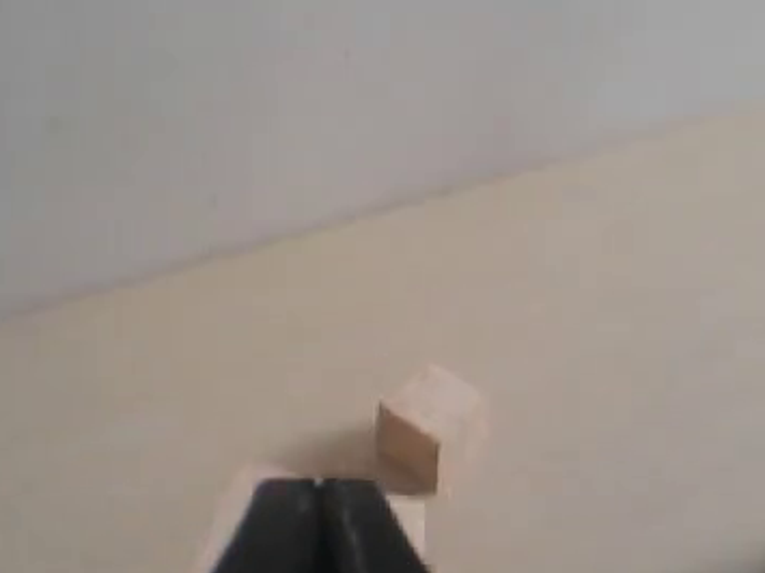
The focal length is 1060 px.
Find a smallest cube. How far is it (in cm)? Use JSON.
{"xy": [434, 425], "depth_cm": 50.8}
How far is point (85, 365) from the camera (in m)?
0.607
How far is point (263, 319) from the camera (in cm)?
62.9
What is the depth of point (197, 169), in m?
0.626
